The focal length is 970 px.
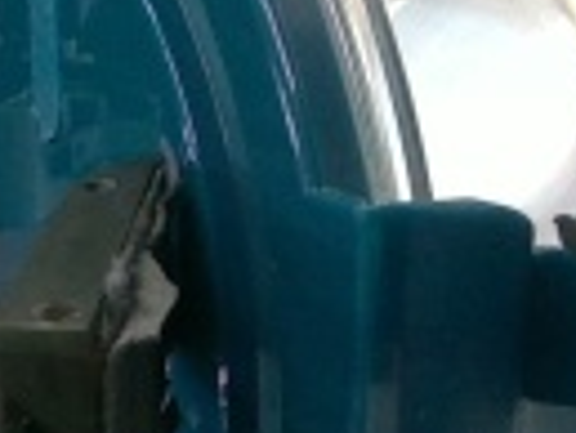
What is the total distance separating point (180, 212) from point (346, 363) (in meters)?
0.030

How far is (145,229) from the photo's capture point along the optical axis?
8.9 centimetres

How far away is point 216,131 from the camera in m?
0.095

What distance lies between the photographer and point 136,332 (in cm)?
7.8

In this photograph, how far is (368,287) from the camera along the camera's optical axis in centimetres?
7.9

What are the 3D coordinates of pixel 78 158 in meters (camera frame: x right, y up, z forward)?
(-0.033, 0.009, 0.151)

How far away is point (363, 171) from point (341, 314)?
0.013m

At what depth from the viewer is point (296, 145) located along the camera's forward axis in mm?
85

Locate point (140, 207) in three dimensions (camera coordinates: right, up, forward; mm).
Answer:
(-14, 1, 90)

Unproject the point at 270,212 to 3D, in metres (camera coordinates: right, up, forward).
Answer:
(-0.002, 0.000, 0.089)

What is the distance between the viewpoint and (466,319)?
3.24 inches

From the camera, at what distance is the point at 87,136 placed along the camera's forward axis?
0.470 feet

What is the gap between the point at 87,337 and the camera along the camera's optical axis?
6.9 cm

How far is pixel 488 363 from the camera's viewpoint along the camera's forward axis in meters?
0.084
